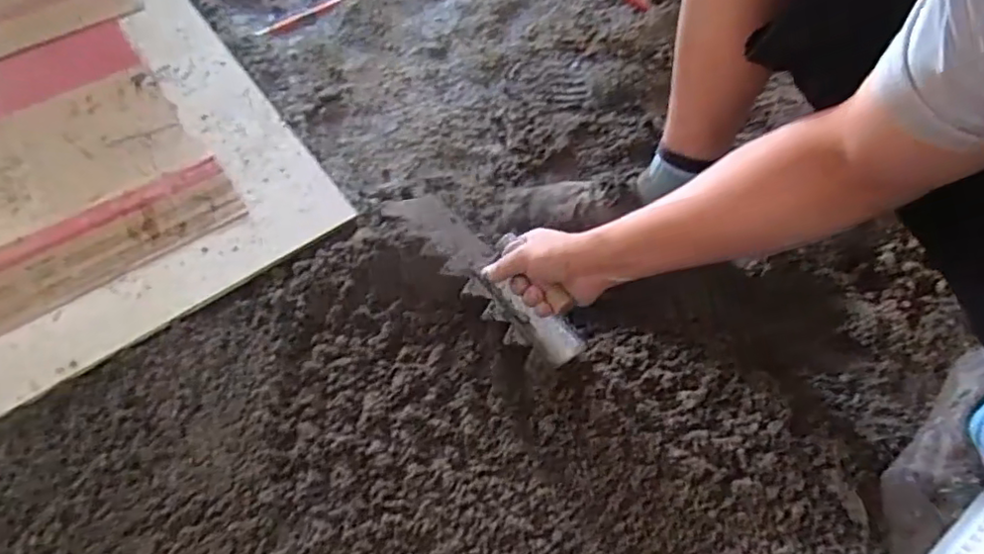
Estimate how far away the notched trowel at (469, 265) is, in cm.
67.2
